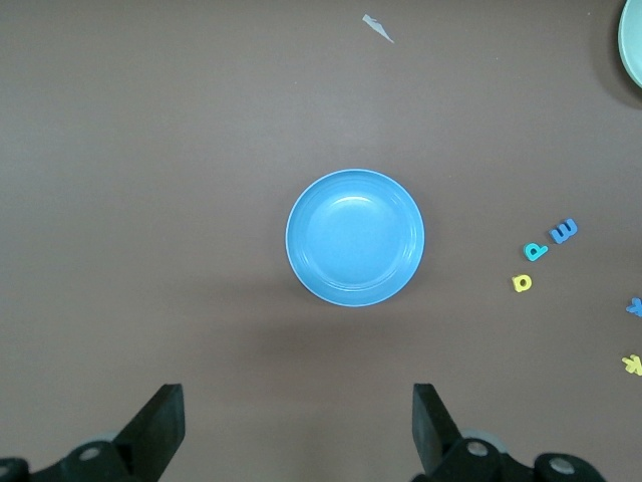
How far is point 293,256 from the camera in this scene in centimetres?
55.7

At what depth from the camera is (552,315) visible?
596 mm

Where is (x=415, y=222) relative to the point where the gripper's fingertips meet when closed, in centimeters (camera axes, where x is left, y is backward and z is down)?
(-14.1, -38.9, -9.5)

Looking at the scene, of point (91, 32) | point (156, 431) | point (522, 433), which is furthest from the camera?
point (522, 433)

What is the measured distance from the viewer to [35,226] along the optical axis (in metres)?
0.570

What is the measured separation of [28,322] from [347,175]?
53.3cm

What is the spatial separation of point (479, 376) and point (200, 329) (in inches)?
17.35

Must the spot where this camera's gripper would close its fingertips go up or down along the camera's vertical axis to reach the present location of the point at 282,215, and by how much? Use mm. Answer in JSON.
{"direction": "up", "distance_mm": 106}

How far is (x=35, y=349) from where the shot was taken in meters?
0.595

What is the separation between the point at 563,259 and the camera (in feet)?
1.919

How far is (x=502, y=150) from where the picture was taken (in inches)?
22.13

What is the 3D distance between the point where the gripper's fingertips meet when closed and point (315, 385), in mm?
468

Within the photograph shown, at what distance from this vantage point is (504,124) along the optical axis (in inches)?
21.94

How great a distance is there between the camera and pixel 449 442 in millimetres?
113

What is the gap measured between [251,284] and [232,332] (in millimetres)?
82

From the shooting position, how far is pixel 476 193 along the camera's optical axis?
571 mm

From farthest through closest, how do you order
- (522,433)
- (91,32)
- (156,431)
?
1. (522,433)
2. (91,32)
3. (156,431)

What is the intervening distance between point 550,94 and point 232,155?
465 mm

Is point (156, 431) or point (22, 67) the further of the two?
point (22, 67)

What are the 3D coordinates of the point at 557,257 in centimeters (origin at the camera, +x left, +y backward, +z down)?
(-35.3, -58.4, 1.8)

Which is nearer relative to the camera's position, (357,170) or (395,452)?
(357,170)

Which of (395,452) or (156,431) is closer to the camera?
(156,431)

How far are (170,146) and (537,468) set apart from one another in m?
0.571

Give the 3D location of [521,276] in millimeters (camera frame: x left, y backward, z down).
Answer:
(-298, -585, 47)

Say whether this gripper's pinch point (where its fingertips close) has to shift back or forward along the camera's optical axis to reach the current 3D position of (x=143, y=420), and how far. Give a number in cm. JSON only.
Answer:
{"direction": "back", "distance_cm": 4.3}

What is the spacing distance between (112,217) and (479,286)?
0.558m

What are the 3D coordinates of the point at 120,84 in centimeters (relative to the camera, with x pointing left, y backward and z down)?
(28.7, -54.5, -22.7)
